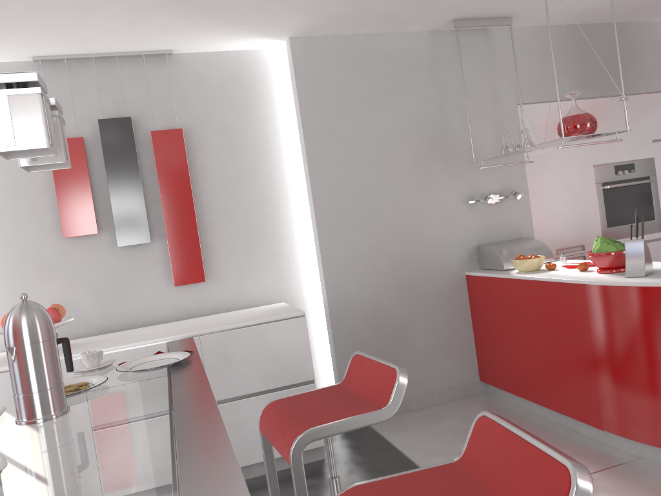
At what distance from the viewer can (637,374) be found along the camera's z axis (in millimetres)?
2721

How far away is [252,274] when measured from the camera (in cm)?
387

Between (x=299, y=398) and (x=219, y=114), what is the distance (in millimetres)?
2346

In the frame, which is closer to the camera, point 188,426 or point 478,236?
point 188,426

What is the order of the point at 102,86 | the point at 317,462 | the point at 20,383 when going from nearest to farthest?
1. the point at 20,383
2. the point at 317,462
3. the point at 102,86

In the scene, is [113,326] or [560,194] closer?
[113,326]

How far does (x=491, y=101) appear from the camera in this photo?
4.16 metres

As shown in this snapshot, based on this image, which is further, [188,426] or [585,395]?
[585,395]

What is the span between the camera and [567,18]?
420cm

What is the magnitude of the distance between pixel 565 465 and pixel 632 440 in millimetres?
2172

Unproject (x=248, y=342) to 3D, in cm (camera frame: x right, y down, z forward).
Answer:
(-45, 52, 318)

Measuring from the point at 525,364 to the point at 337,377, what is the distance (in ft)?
3.94

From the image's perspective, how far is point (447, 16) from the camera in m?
3.78

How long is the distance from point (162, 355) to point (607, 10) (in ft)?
13.2

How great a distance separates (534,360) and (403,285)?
3.20ft

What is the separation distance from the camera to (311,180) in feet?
12.4

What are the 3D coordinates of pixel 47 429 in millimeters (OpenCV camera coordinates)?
(-593, 381, 1200)

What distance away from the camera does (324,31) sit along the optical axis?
3.74 metres

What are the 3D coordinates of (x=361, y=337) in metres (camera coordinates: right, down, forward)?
(0.21, 0.60, 3.86)

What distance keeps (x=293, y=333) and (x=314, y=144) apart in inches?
50.5

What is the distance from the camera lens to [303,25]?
356cm

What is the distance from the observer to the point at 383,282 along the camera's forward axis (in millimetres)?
3910

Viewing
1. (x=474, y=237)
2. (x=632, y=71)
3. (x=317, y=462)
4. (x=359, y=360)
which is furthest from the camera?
(x=632, y=71)
